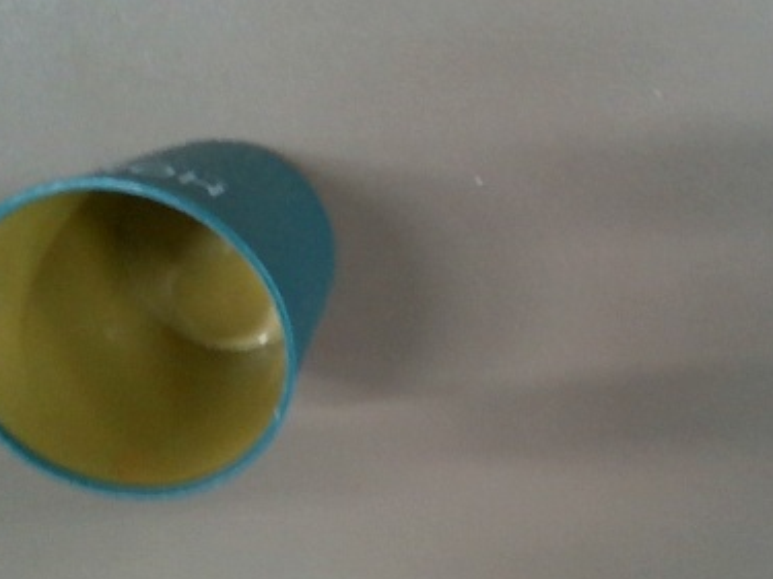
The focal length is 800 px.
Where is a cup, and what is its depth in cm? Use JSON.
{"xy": [120, 318], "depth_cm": 26.4}
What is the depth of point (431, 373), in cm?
29.2
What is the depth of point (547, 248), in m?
0.276
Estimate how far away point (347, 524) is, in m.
0.315
